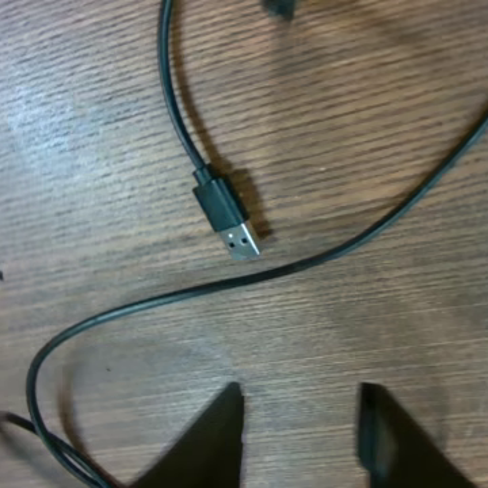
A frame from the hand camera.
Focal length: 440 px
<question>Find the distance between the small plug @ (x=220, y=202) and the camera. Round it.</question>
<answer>About 15 centimetres.</answer>
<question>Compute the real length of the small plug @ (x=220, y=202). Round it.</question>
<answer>About 3 centimetres.</answer>
